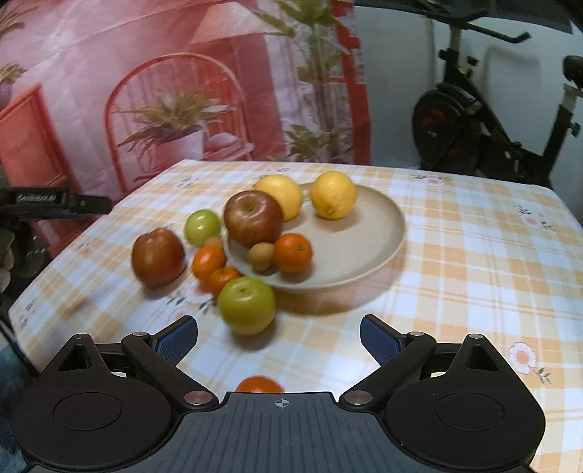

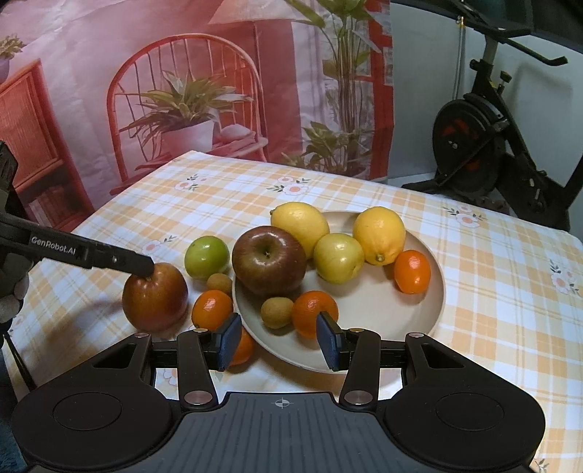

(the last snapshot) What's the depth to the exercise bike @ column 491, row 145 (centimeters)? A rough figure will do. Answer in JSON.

{"answer_cm": 79}

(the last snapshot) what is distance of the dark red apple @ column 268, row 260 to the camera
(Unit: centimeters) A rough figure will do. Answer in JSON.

{"answer_cm": 22}

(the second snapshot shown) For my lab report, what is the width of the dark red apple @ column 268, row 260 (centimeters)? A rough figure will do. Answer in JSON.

{"answer_cm": 6}

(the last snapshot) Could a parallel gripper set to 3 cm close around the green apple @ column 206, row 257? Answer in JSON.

{"answer": false}

